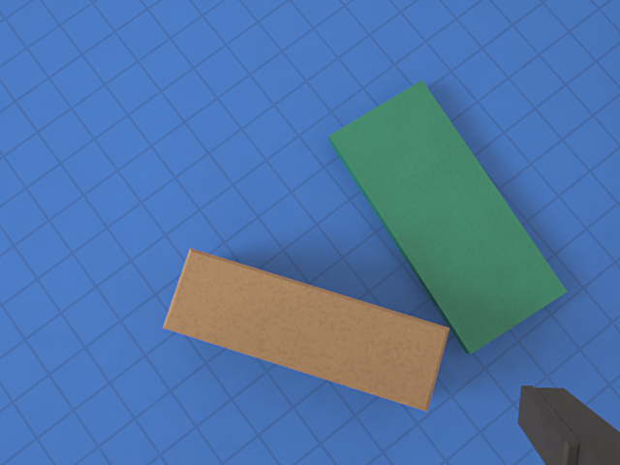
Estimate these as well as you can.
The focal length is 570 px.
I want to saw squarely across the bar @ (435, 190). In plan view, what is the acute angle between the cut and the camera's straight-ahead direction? 58 degrees
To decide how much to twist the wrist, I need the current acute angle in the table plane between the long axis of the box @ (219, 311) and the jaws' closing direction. 16 degrees
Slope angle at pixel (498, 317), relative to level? 0 degrees
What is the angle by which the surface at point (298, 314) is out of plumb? 90 degrees
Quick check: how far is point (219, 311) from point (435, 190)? 7 centimetres
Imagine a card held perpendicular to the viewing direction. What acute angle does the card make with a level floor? 9 degrees
